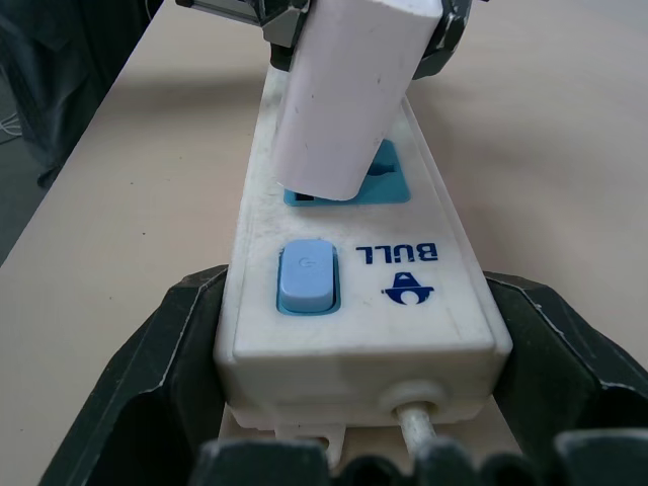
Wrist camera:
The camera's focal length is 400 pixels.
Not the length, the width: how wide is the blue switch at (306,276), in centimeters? 1.2 centimeters
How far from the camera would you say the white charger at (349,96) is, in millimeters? 85 millimeters
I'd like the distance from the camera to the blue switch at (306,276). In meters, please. 0.080 meters
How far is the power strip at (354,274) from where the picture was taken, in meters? 0.084 meters
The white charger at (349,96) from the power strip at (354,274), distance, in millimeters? 38 millimeters
